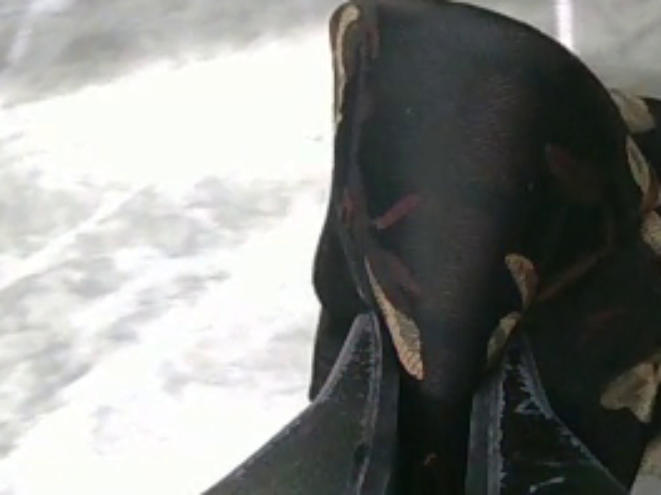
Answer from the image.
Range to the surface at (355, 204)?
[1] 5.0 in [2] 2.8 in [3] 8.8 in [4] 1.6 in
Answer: 1
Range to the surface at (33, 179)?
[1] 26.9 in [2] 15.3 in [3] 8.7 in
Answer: 3
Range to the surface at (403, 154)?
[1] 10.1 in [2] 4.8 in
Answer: 2
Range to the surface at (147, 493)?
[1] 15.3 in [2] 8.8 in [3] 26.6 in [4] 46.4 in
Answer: 2
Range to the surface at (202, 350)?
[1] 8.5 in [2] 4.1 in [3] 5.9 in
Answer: 1
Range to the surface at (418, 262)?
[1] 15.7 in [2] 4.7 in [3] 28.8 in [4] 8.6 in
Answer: 2
